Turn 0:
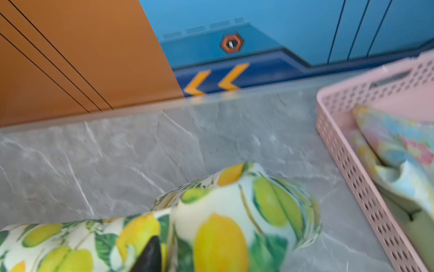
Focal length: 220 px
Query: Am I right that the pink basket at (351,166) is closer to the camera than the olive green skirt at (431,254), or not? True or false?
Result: false
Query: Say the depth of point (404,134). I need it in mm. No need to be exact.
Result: roughly 383 mm
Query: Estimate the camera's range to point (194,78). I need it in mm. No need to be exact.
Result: roughly 506 mm
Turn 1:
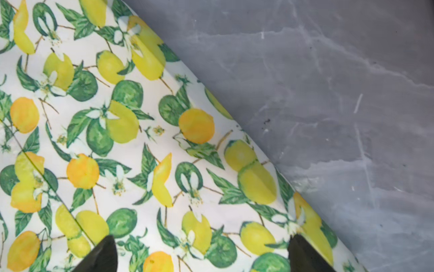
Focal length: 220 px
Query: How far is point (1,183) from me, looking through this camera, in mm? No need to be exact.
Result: roughly 158 mm
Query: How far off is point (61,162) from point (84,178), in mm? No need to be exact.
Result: roughly 20 mm
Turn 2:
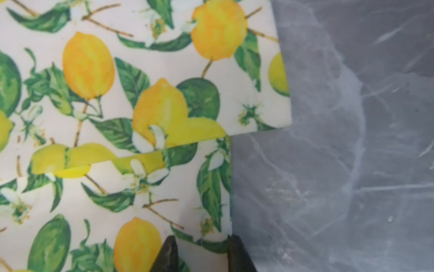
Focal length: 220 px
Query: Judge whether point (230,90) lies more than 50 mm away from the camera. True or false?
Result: true
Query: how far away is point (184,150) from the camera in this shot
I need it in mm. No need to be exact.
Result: roughly 99 mm
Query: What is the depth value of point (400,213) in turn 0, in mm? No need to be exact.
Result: roughly 274 mm
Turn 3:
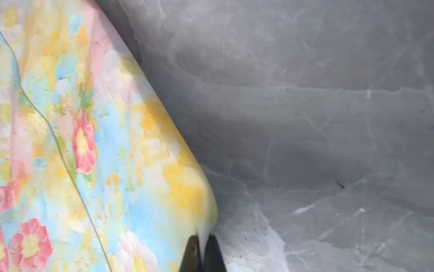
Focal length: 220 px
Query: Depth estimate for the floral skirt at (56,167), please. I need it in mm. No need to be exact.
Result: roughly 198 mm
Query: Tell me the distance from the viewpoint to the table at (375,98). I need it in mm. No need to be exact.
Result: roughly 120 mm
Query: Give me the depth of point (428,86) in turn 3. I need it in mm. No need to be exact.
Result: roughly 113 mm
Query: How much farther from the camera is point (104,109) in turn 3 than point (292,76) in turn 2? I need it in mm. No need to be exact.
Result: 68 mm
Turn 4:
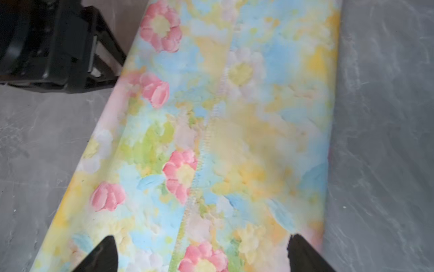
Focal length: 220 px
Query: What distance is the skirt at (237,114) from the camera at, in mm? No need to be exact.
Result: roughly 213 mm
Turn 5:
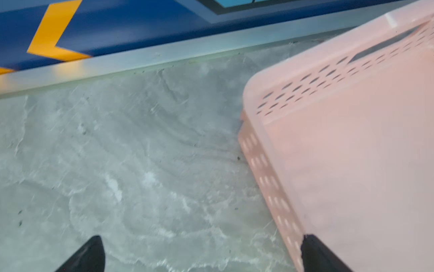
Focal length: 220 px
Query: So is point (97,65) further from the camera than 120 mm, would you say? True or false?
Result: true
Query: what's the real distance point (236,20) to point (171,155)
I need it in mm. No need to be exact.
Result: roughly 152 mm
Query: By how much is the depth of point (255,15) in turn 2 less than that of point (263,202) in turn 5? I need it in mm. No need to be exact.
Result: 109 mm
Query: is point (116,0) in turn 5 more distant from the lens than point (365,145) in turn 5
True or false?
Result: false
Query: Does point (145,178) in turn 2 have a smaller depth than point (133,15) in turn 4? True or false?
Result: true
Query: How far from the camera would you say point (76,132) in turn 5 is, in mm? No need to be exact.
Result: roughly 202 mm
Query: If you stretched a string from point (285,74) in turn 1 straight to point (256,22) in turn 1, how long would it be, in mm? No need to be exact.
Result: roughly 35 mm
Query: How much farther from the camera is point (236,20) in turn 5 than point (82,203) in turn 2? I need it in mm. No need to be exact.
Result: 141 mm
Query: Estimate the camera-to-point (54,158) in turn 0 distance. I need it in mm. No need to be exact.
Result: roughly 526 mm
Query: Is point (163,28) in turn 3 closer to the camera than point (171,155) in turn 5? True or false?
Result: true
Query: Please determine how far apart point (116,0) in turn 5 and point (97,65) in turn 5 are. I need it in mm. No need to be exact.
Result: roughly 66 mm
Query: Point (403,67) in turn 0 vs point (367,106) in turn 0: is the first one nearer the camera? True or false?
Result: true
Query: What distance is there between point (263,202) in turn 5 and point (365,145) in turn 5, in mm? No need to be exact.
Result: roughly 108 mm
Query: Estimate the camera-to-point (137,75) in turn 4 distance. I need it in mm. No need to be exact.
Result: roughly 221 mm
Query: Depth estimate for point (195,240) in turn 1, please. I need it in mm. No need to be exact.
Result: roughly 151 mm
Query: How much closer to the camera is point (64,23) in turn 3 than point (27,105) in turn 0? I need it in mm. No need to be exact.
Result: 387 mm
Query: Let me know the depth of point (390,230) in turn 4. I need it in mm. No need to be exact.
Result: roughly 190 mm
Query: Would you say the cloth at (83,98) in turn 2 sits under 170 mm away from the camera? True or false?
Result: true
